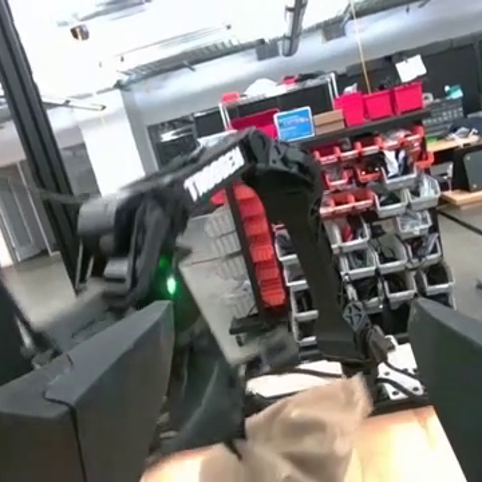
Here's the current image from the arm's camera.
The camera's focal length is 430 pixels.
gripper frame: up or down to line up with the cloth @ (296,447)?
In the end effector's frame, pointing straight at the cloth @ (296,447) requires the gripper to move down.

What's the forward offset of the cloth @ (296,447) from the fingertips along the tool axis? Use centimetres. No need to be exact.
In the pointing direction, the distance still to close between the jaws and the cloth @ (296,447) is 23 centimetres.

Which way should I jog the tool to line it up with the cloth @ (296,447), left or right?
To line up with the cloth @ (296,447), the gripper must shift right.

